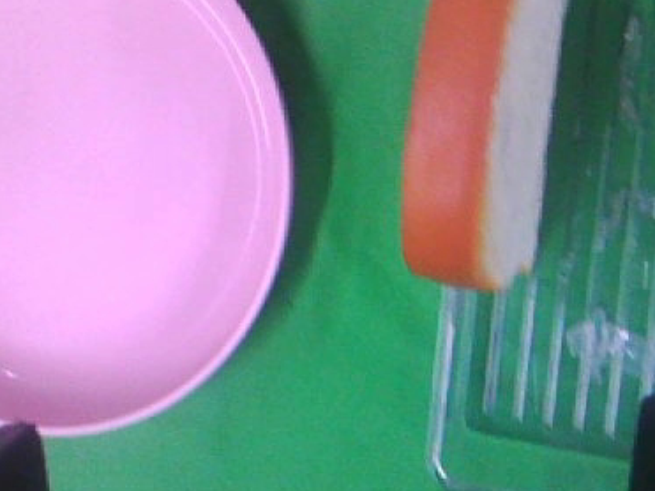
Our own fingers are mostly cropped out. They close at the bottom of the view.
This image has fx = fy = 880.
Prompt: gripper to the plate at pixel column 50, row 161: go left or go right? Answer in JSON.
Response: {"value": "left"}

Prompt: gripper to the bread at pixel column 477, row 129: go left or go right? Answer in JSON.
Response: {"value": "right"}

Prompt: Where is the bread at pixel column 477, row 129 vertically relative to where my hand is pointing, in the wrist camera image, in cm? Answer in JSON. Use signs: + is down.
Response: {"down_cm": -2.1}

Prompt: In the approach direction, what's the distance between the fingertips and the plate at pixel column 50, row 161, in cm? Answer in JSON.
Response: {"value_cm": 26.3}

Prompt: how far in front of the tool tip is the bread at pixel column 477, row 129, along the approach
(in cm) Answer in JSON.
Response: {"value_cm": 11.1}

